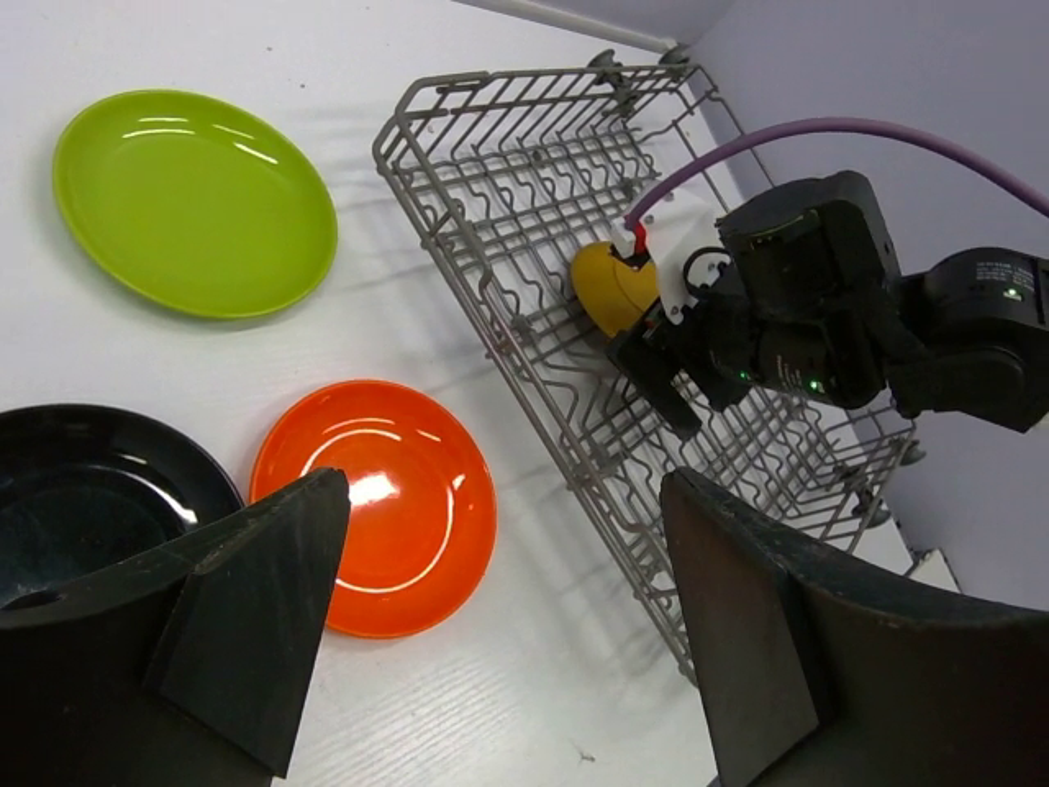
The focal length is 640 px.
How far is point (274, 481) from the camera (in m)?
0.34
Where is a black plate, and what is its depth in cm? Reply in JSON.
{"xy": [104, 484], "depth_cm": 30.0}
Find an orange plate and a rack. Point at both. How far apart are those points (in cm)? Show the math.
Orange plate: pixel (420, 540), depth ≈ 38.8 cm
Rack: pixel (512, 168), depth ≈ 55.5 cm
Gap in the image plane ≈ 29.1 cm
Depth gap = 55.5 − 38.8 = 16.7 cm
Total distance = √(gap in the image plane² + depth gap²) = √(29.1² + 16.7²) = 33.6 cm
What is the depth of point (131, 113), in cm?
36.5
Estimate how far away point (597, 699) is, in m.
0.43
